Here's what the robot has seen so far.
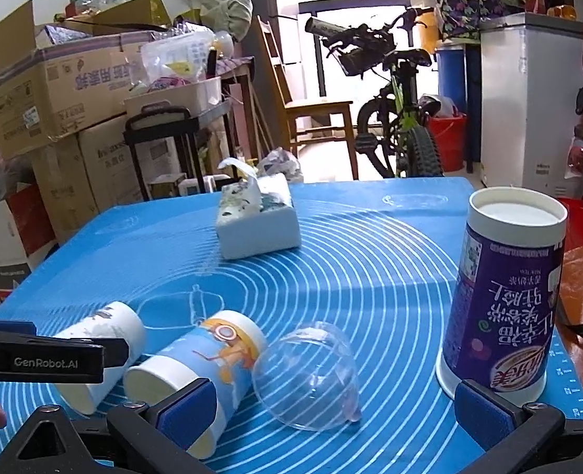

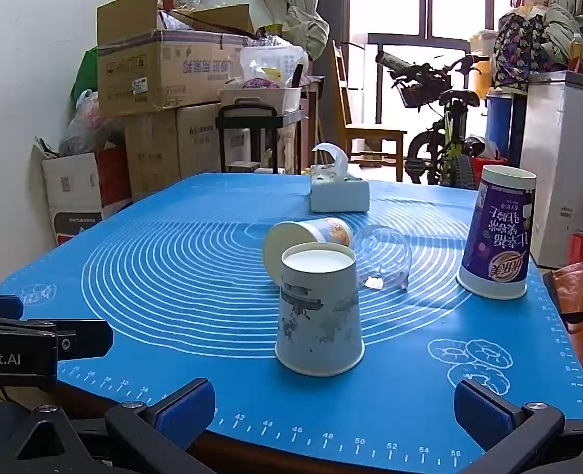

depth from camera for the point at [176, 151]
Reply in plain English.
The point at [176, 151] sits 109.5 cm from the camera.
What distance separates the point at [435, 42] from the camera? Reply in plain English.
From the lens, the point at [435, 42] is about 277.5 cm away.
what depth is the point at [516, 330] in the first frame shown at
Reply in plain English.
Seen from the camera, the point at [516, 330] in the first frame shown lies at a depth of 18.0 cm.
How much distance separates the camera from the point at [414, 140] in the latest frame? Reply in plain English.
The point at [414, 140] in the latest frame has a depth from the camera of 183.3 cm.
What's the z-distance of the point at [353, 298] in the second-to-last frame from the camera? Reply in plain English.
As far as I can tell, the point at [353, 298] in the second-to-last frame is 33.8 cm from the camera.
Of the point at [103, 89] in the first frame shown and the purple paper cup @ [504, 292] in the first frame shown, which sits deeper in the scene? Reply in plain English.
Of the point at [103, 89] in the first frame shown and the purple paper cup @ [504, 292] in the first frame shown, the camera is farther from the point at [103, 89] in the first frame shown.
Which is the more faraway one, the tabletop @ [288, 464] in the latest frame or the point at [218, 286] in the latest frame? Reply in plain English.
Of the tabletop @ [288, 464] in the latest frame and the point at [218, 286] in the latest frame, the camera is farther from the point at [218, 286] in the latest frame.
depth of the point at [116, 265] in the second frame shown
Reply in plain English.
The point at [116, 265] in the second frame shown sits 46.2 cm from the camera.
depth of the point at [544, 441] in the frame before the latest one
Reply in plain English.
Looking through the camera, the point at [544, 441] in the frame before the latest one is about 6.1 cm away.
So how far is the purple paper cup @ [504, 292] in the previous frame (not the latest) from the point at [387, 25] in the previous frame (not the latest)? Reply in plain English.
Measured in 3D, the distance from the purple paper cup @ [504, 292] in the previous frame (not the latest) to the point at [387, 25] in the previous frame (not the latest) is 139.2 cm.
